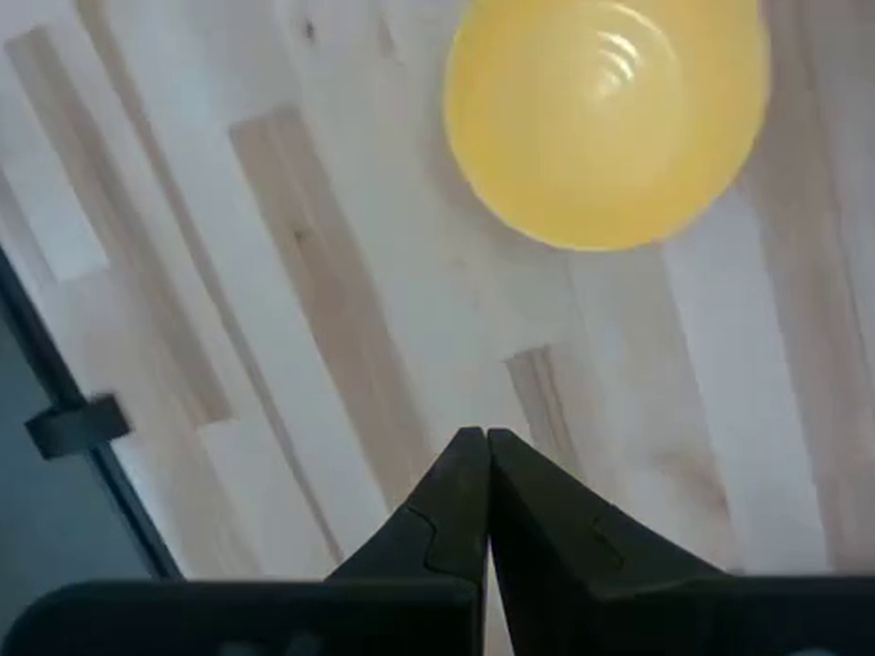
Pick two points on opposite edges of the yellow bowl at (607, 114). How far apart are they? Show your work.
Physical span ~ 11.8 cm
Edge pixels: (446, 125), (760, 125)
Span in pixels = 760 - 446 = 314 px
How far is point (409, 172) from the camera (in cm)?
29.2
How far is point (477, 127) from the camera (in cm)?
25.2
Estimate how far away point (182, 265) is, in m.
0.317
